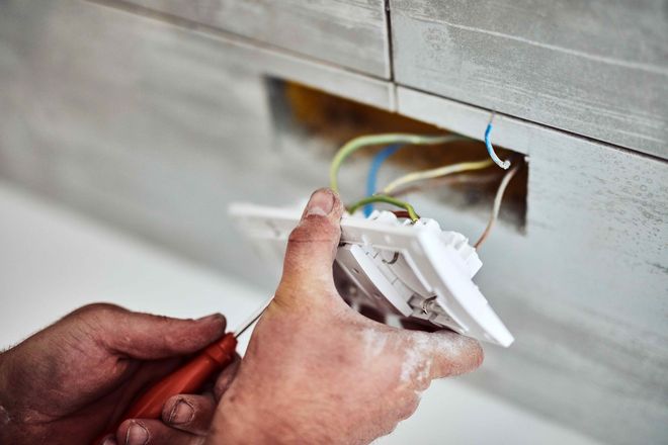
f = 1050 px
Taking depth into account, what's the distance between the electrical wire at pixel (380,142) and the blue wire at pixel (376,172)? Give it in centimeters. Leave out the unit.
2

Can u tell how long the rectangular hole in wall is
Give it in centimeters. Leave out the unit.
16

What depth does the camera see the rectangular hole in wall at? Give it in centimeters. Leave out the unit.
60

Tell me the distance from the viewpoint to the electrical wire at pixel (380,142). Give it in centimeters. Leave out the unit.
56

